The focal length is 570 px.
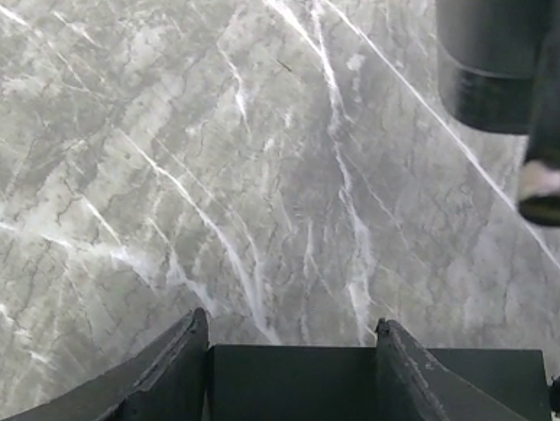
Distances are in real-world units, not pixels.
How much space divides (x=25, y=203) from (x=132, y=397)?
0.303 ft

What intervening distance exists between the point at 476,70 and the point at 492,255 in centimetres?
16.3

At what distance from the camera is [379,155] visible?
203mm

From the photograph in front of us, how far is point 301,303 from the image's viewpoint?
0.570 ft

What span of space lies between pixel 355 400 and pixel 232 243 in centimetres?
6.2

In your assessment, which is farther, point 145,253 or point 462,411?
point 145,253

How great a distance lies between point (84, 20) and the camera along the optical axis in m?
0.191

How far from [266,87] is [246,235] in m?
0.055

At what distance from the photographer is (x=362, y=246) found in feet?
0.614

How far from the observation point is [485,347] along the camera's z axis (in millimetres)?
186

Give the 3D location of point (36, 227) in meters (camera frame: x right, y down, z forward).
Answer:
(-0.067, 0.005, 0.161)

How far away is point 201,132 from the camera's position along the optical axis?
0.187 m

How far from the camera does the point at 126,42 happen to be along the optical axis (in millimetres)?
192

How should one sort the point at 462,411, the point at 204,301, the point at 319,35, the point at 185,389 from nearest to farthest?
the point at 462,411
the point at 185,389
the point at 204,301
the point at 319,35

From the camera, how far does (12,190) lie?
164 mm

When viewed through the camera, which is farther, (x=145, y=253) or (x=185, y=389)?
(x=145, y=253)

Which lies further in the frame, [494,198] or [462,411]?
[494,198]

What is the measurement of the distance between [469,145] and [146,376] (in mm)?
161

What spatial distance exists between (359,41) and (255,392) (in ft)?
0.468

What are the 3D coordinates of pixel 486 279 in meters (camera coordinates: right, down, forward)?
(0.074, 0.025, 0.196)

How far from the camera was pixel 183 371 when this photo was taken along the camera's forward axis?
11.2 cm

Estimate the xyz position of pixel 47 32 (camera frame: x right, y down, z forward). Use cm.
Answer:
(-7.2, -5.5, 18.5)

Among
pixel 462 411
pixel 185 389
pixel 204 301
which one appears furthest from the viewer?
pixel 204 301
